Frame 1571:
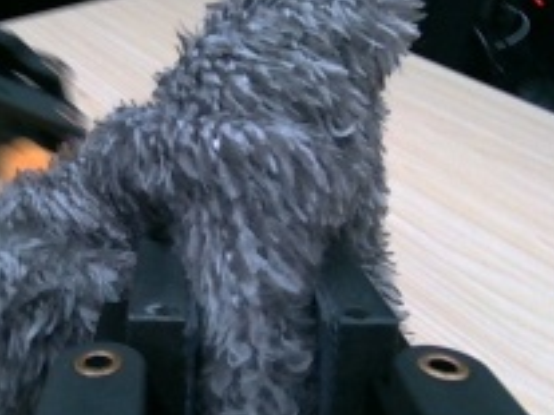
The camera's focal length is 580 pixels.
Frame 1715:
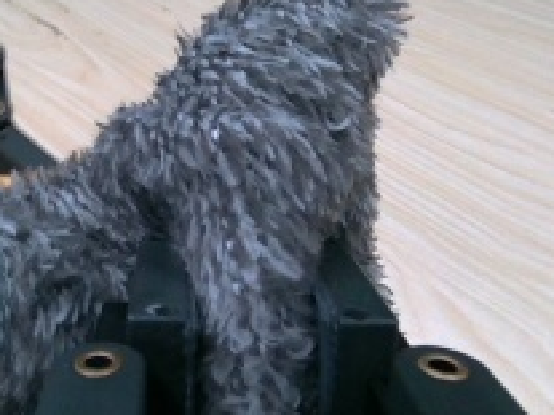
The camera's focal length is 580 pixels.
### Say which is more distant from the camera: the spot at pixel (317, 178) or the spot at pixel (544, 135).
the spot at pixel (544, 135)

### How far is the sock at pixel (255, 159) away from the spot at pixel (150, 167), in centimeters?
about 1.7 cm

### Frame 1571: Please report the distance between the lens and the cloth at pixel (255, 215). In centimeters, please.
about 8.0 cm

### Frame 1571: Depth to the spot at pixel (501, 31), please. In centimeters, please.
about 187.2 cm

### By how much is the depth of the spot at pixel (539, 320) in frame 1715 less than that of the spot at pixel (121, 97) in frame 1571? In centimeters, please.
20.7 cm

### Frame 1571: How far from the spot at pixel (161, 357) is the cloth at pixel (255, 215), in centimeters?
about 2.3 cm

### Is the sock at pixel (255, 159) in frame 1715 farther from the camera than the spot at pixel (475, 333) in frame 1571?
no

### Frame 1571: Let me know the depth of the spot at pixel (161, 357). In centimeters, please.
about 7.0 cm

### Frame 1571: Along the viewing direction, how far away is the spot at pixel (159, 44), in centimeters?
about 55.8 cm

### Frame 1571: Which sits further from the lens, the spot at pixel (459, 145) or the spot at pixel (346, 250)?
the spot at pixel (459, 145)

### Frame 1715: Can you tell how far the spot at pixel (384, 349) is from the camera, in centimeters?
about 7.7 cm

